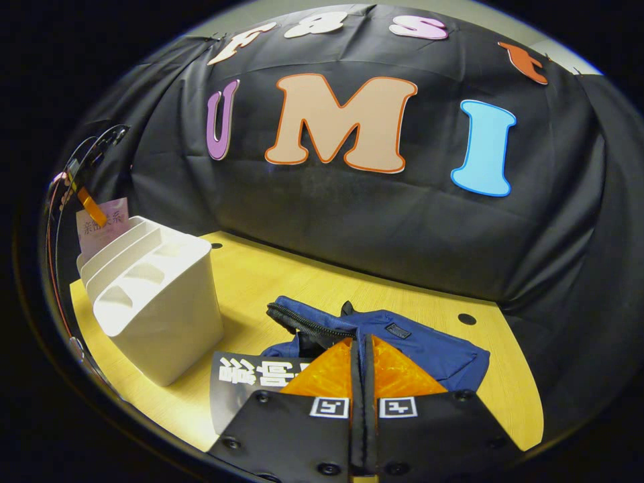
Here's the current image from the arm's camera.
<question>I'm trying to tell which is farther from the camera, the spot at [259, 296] or the yellow wooden table @ [284, 282]. Reply in plain English.</question>
<answer>The yellow wooden table @ [284, 282], I'd say.</answer>
<question>I'm trying to tell which is farther from the camera, the spot at [206, 226] or the spot at [248, 108]. Reply in plain English.</question>
<answer>The spot at [206, 226], I'd say.</answer>
<question>I'm trying to tell which is farther from the camera, the spot at [304, 384] or the spot at [376, 235]. Reply in plain English.</question>
<answer>The spot at [376, 235], I'd say.</answer>
